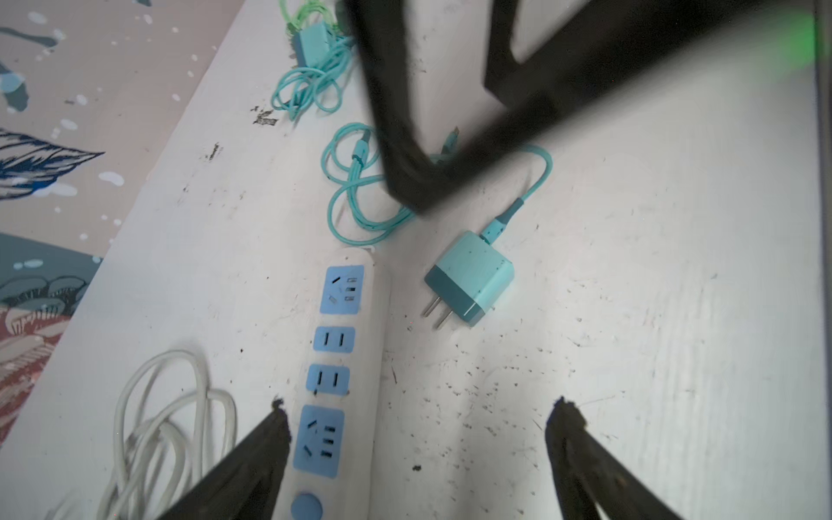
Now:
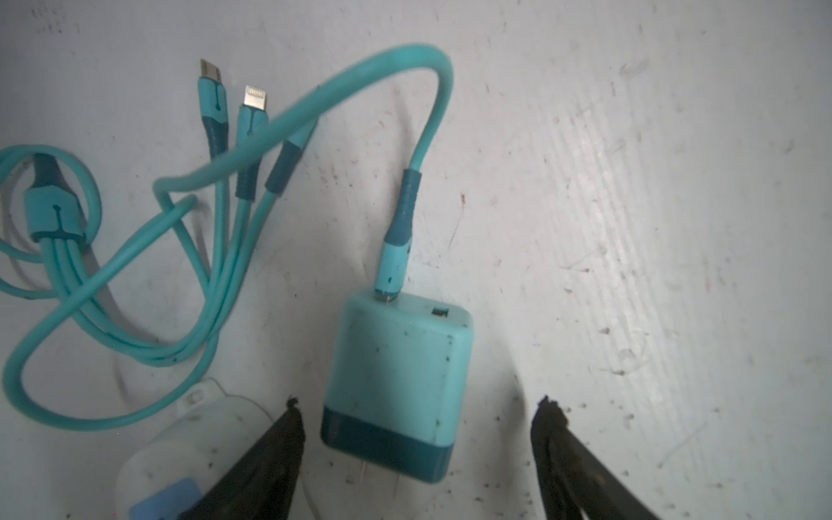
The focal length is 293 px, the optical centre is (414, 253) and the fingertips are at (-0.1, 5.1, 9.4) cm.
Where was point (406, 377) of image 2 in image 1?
[475, 267]
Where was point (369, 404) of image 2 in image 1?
[454, 270]
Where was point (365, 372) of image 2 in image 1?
[459, 258]
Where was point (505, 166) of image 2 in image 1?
[565, 222]
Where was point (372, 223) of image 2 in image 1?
[490, 216]
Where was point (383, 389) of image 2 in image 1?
[463, 268]
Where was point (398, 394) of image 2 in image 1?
[468, 273]
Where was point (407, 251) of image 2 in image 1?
[501, 227]
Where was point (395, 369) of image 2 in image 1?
[473, 262]
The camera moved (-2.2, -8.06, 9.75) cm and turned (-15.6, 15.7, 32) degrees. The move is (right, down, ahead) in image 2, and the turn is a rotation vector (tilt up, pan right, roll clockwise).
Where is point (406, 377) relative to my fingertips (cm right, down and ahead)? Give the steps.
Same point in image 1: (475, 267)
Lens distortion: small
With the camera's turn undone = (475, 267) rotated by (15.6, -15.7, -32) degrees = (374, 177)
Shift in y = 177 − 377 = -200 px
Pixels from centre = 177 − 253 = -76 px
Depth = (focal length × move down − pixels from centre × move ahead) ÷ shift = (293 × (-8.06) − (-76) × 9.75) ÷ (-200) = (-2361.58 − (-741)) ÷ (-200) = -1620.58 ÷ (-200) = 8.1 cm
Right of the camera ≈ -0.2 cm
Down from the camera ≈ 3.2 cm
From the fingertips = (right, down, depth) − fingertips = (-0.2, 3.2, 8.1) − (-0.1, 5.1, 9.4) = (-0.1, -1.9, -1.3) cm
Is that point where the fingertips would close? no
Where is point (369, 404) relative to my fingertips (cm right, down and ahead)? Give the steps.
Same point in image 1: (454, 270)
Lens distortion: small
With the camera's turn undone = (454, 270) rotated by (15.6, -15.7, -32) degrees = (357, 191)
Shift in y = 191 − 404 = -213 px
Pixels from centre = 191 − 253 = -62 px
Depth = (focal length × move down − pixels from centre × move ahead) ÷ shift = (293 × (-8.06) − (-62) × 9.75) ÷ (-213) = (-2361.58 − (-604.5)) ÷ (-213) = -1757.08 ÷ (-213) = 8.2 cm
Right of the camera ≈ -1.3 cm
Down from the camera ≈ 4.0 cm
From the fingertips = (right, down, depth) − fingertips = (-1.3, 4.0, 8.2) − (-0.1, 5.1, 9.4) = (-1.2, -1.1, -1.2) cm
Is that point where the fingertips would close? maybe
